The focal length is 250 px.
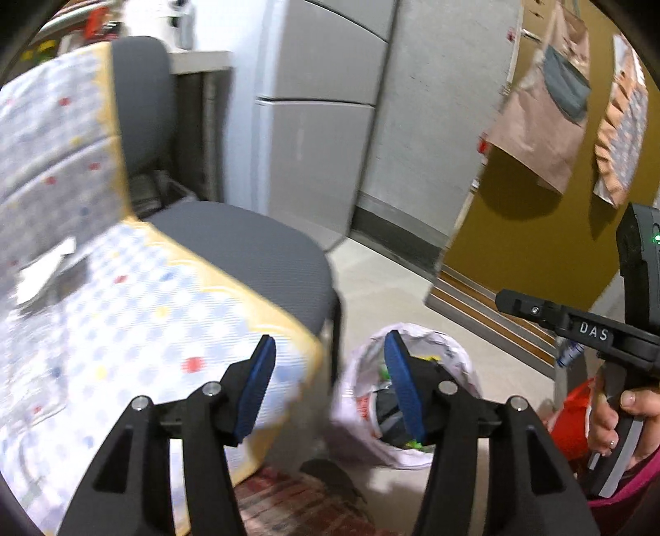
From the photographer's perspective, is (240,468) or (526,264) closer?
(240,468)

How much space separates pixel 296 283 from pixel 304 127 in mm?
475

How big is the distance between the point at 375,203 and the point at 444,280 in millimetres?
447

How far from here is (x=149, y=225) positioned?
1.035 feet

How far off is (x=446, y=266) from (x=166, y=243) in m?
0.981

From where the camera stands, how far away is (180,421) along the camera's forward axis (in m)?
0.061

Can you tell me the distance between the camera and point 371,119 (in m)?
0.778

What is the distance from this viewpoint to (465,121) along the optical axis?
67.0 centimetres

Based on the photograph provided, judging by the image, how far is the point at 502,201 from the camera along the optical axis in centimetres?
68.8

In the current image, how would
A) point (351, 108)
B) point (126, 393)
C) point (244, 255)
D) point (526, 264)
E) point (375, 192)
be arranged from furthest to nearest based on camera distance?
point (375, 192) > point (526, 264) > point (351, 108) > point (244, 255) > point (126, 393)

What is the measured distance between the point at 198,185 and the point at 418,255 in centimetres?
90.0

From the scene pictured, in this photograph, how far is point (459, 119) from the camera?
680mm

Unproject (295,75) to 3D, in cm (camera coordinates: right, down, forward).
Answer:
(-7.4, -44.0, 41.8)

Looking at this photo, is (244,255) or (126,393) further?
(244,255)

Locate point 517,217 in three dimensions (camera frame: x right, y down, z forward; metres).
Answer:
(0.648, -0.210, 0.684)

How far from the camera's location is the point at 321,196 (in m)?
0.786

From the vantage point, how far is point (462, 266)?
0.925m
